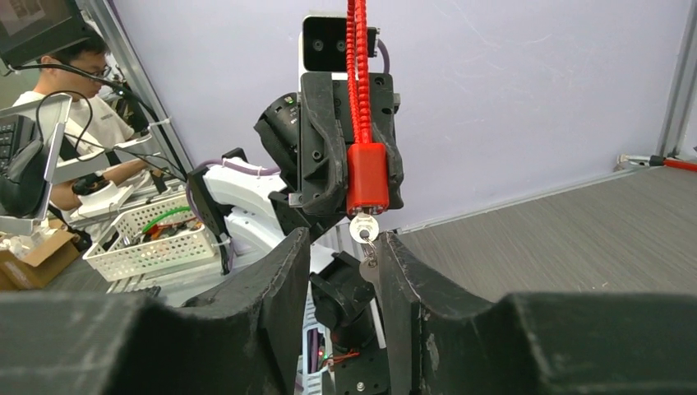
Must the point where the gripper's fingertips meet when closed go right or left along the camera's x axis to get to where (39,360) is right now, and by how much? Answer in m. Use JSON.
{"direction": "left", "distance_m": 0.024}

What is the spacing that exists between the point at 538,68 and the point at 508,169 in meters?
0.22

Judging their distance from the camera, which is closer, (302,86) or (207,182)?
(302,86)

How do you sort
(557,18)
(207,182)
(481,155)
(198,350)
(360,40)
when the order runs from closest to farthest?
(198,350) → (360,40) → (207,182) → (557,18) → (481,155)

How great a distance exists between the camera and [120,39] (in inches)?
22.39

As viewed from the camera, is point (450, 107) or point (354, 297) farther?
point (450, 107)

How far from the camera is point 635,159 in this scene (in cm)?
76.7

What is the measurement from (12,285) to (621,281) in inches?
132.47

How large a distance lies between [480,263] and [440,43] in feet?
1.33

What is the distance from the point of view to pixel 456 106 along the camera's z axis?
2.336 ft

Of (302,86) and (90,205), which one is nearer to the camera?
(302,86)

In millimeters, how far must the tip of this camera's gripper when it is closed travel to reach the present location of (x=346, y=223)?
673

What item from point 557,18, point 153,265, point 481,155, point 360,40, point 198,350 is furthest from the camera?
point 153,265

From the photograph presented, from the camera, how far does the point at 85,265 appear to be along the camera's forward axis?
8.338 feet

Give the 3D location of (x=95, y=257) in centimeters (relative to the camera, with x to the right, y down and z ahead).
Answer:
(-58.5, 13.6, 80.7)

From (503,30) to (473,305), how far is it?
0.71 metres

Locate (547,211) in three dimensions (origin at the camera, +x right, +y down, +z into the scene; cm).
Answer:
(38.9, 2.6, 69.5)

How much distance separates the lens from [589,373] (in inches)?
1.21

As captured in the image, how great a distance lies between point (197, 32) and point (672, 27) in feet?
2.89

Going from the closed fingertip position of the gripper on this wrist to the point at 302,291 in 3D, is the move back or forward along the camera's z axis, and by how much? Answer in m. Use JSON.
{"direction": "back", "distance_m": 0.023}

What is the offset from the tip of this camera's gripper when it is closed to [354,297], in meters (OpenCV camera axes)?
(0.008, 0.108, 0.299)

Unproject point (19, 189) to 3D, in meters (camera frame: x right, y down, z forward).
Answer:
(-0.423, -0.011, 0.449)

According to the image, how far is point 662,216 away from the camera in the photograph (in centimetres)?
61.5

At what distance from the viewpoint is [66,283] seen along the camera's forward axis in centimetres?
239.9

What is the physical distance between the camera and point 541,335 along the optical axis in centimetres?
3.3

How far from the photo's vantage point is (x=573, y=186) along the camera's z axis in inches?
29.27

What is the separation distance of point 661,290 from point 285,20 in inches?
27.70
